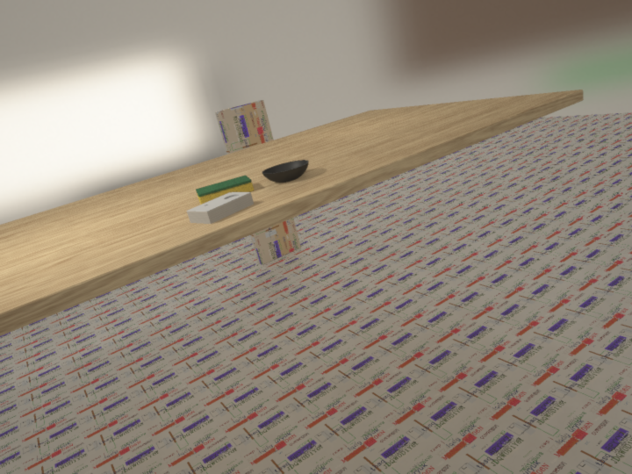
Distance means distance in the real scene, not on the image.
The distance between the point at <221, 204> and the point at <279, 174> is 18 cm.
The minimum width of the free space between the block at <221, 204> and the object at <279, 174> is 10 cm.
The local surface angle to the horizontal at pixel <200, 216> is 89°.
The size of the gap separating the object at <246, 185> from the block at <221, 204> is 6 cm.
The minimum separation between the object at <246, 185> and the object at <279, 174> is 3 cm.
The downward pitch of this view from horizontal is 18°.
